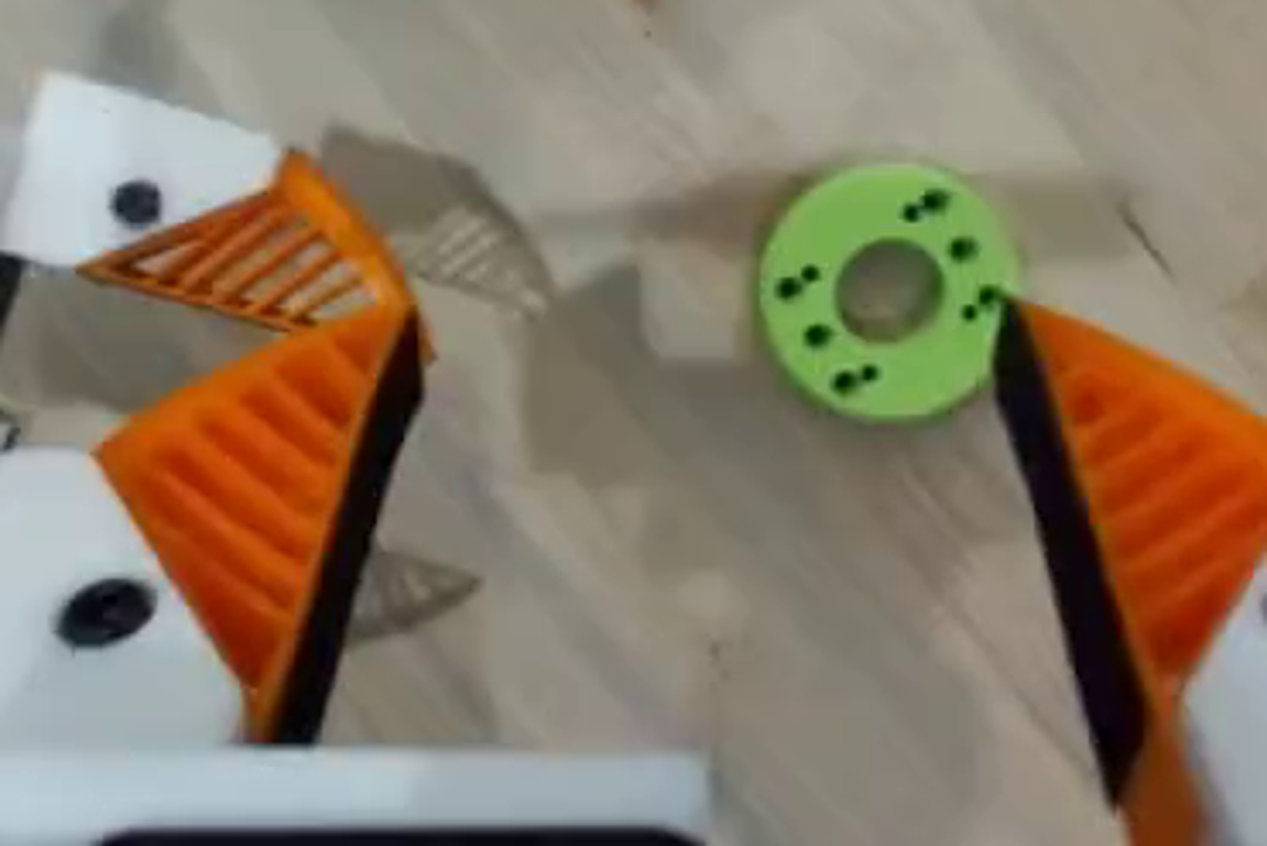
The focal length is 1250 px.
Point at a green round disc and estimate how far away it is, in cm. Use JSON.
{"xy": [895, 207], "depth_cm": 42.5}
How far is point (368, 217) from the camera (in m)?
0.448
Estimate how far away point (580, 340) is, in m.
0.450
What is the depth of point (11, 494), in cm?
15.2
